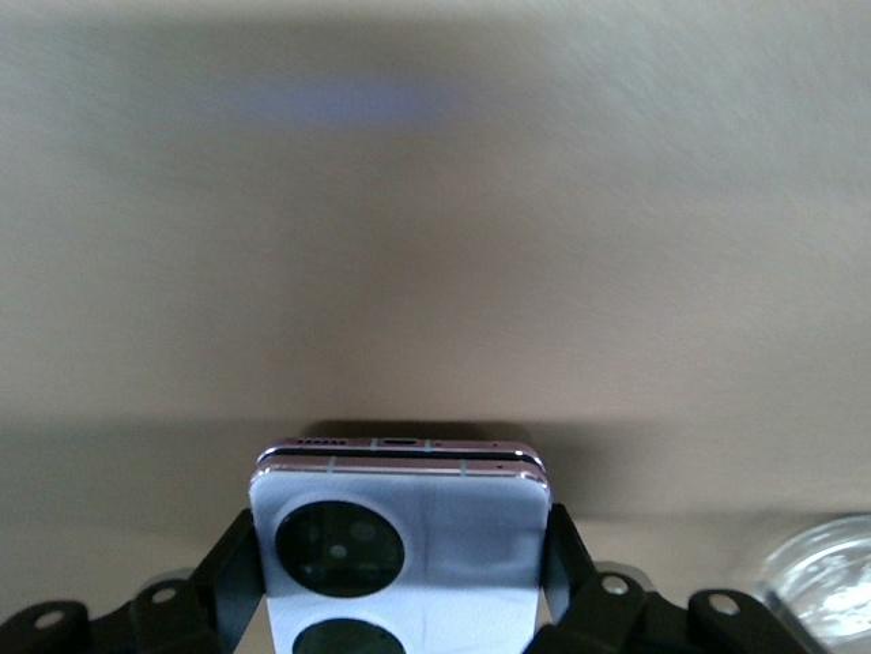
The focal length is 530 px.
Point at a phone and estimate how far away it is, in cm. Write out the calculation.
Location: (400, 548)
Opposite edges: (260, 546), (542, 546)
Size in pixels = 542 - 260 = 282 px
Real size ≈ 7.0 cm
Distance from the camera = focal length × real size / size in pixels = 530 × 7.0 / 282 = 13.2 cm
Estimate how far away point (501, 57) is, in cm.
10.1
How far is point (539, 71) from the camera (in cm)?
10.2
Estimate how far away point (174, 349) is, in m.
0.13
